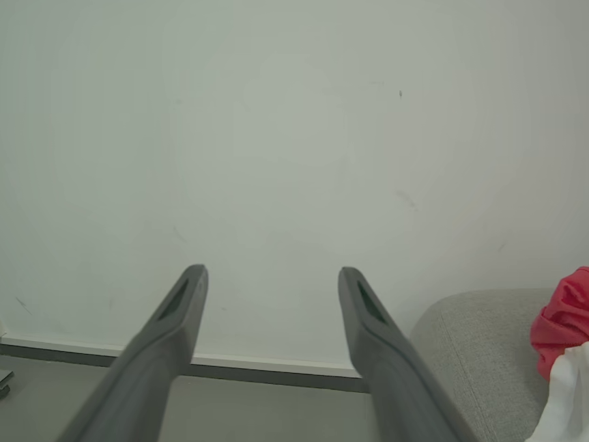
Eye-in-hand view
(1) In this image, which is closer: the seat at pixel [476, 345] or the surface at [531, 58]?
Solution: the seat at pixel [476, 345]
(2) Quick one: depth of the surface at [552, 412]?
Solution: 257 millimetres
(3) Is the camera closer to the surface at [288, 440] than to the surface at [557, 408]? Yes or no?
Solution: no
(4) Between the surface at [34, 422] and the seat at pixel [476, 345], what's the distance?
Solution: 867 millimetres
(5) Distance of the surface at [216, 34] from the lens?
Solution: 529 millimetres
